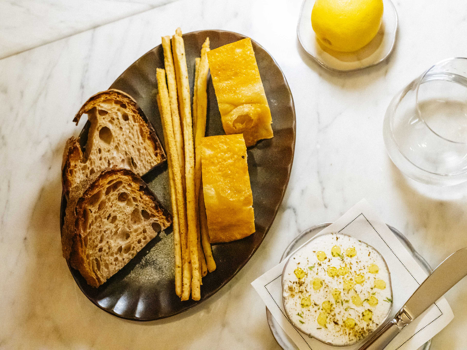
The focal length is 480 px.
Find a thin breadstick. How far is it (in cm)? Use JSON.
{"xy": [188, 160], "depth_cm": 46.2}
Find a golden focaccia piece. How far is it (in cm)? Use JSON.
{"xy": [227, 188], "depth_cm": 43.5}
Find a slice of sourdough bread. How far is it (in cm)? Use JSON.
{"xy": [109, 223], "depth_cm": 47.0}
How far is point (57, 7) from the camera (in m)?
0.544
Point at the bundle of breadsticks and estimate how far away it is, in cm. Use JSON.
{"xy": [186, 162], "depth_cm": 46.2}
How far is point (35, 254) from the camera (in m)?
0.510
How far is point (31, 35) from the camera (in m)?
0.547
